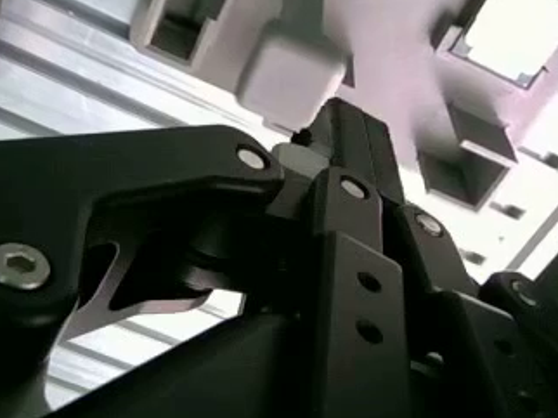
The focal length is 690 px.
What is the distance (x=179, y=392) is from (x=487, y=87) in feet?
1.06

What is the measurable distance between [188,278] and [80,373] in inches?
16.62

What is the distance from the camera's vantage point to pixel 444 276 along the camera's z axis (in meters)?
0.12

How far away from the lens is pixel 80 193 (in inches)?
3.63

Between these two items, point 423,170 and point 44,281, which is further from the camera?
point 423,170

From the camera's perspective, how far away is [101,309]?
10.4 centimetres

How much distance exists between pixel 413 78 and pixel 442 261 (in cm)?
25.7

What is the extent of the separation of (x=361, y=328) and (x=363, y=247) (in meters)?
0.02

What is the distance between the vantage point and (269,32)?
0.21 metres

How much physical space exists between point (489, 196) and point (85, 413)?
1.028ft

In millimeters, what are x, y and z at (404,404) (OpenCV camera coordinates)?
(14, 22, 78)

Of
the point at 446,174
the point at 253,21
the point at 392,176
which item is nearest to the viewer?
the point at 392,176

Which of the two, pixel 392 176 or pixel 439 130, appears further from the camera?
pixel 439 130

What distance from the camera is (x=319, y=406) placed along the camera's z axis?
0.07m

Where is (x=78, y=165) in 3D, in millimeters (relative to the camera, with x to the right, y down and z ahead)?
(-28, -6, 97)

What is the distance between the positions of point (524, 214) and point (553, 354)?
0.32 m

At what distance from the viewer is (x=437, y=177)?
0.37 metres

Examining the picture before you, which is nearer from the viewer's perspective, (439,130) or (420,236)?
(420,236)

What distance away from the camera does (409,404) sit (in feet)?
0.26

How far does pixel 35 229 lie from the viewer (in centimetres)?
8.3

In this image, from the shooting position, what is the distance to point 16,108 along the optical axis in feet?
1.28

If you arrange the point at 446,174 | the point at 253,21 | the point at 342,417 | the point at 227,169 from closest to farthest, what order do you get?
the point at 342,417 → the point at 227,169 → the point at 253,21 → the point at 446,174

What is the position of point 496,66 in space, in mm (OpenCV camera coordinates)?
(109, -71, 339)
